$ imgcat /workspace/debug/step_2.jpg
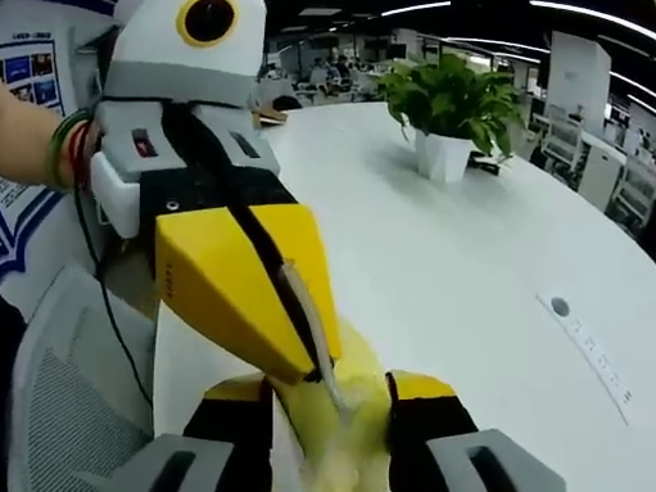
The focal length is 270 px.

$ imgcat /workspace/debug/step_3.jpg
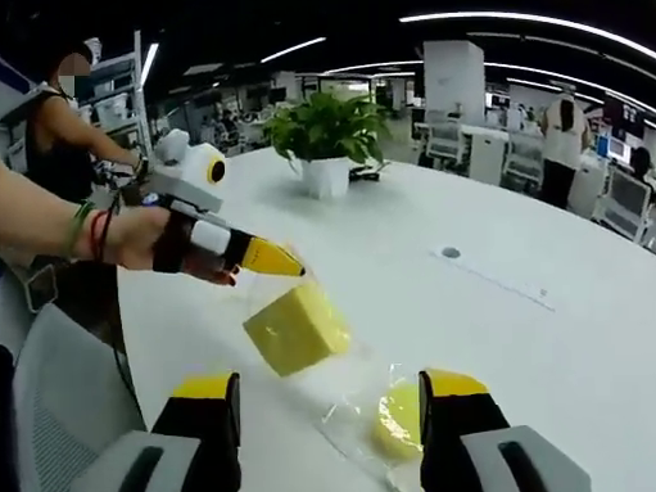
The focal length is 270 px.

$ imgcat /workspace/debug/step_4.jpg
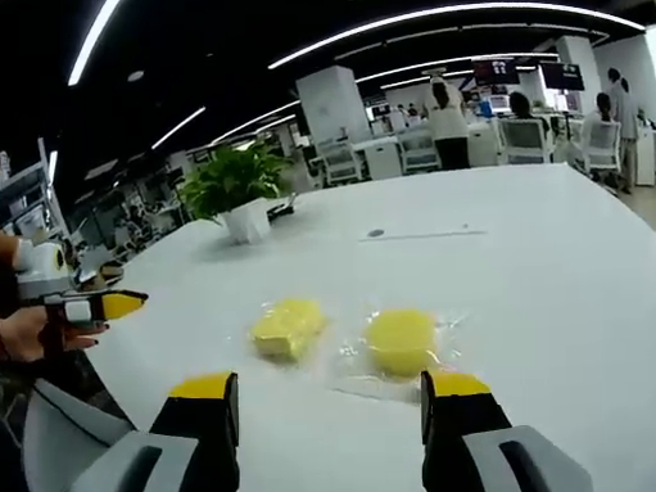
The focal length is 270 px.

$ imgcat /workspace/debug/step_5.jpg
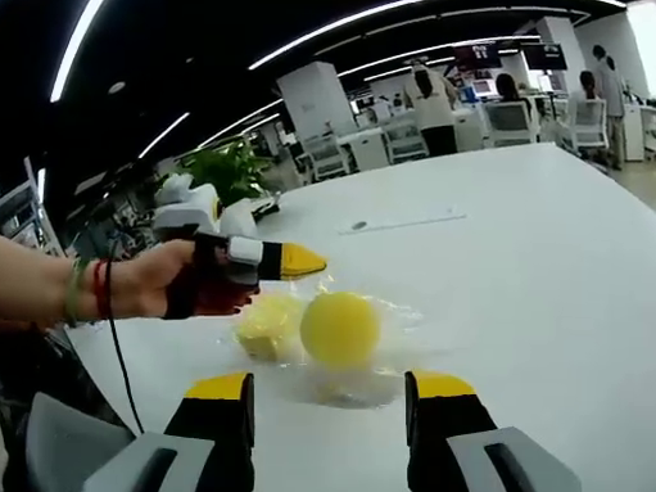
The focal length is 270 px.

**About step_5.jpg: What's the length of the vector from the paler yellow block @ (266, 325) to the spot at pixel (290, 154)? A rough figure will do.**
It's about 218 in.

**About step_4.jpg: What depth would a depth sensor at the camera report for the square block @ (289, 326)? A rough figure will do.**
14 in from the camera.

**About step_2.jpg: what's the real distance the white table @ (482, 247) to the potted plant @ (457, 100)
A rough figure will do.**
They're about 13 in apart.

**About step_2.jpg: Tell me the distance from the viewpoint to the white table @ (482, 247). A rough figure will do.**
Somewhere near 17 in.

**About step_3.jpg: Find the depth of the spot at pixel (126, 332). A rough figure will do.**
Close to 15 in.

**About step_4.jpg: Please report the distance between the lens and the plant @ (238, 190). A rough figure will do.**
It's roughly 31 in from the lens.

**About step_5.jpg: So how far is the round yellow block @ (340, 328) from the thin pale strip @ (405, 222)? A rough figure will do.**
I get 15 in.

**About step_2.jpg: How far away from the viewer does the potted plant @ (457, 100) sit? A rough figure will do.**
Roughly 19 in from the viewpoint.

